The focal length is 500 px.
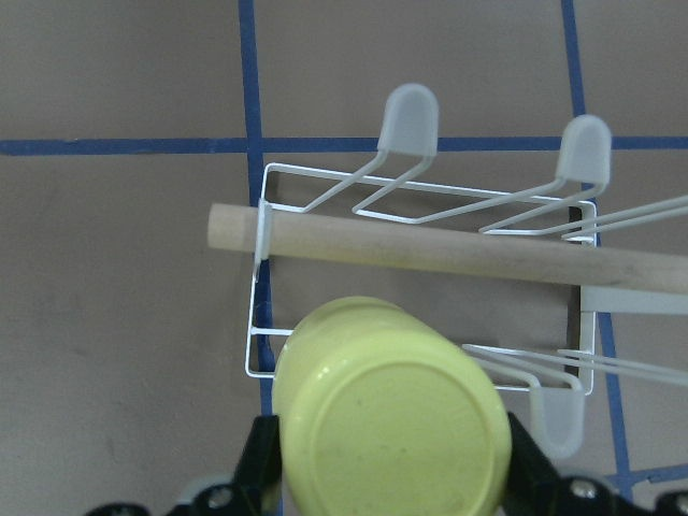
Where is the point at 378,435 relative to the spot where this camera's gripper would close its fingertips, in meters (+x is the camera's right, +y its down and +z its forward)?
(-0.003, -0.011, -0.030)

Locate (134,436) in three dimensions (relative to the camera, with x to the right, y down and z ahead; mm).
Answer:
(-126, 106, 297)

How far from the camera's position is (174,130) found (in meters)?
0.32

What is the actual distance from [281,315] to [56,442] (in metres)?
0.15

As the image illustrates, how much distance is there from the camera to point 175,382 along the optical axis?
30.3cm

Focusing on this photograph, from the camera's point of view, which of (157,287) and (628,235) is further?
(628,235)

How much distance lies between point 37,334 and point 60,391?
0.04 metres

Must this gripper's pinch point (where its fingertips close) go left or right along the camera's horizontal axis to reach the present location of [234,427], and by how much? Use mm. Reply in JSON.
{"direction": "left", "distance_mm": 80}

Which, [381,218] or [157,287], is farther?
[381,218]

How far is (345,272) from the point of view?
1.065 feet

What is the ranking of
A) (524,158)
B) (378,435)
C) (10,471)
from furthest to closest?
(524,158) → (10,471) → (378,435)

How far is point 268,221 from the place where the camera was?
0.14 metres

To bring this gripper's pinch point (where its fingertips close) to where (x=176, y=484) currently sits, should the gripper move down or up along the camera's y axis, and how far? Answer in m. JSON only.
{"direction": "down", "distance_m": 0.078}

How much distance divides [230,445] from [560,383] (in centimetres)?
21.9

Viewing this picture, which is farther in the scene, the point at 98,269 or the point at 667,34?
the point at 667,34

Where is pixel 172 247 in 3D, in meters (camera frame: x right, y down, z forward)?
(-0.108, -0.006, 0.310)

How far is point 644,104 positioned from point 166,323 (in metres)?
0.38

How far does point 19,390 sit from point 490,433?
0.28 m

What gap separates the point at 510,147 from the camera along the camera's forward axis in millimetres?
351

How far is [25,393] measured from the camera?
0.29 meters

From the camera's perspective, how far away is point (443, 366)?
131 mm

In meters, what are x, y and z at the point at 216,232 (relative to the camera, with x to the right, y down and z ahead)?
(-0.038, -0.007, 0.145)

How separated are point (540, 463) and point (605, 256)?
76 mm

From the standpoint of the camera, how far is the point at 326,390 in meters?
0.13

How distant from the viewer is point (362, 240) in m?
0.15

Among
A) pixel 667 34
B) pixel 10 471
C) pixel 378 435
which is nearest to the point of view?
pixel 378 435

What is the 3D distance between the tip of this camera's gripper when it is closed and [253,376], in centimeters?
16.2
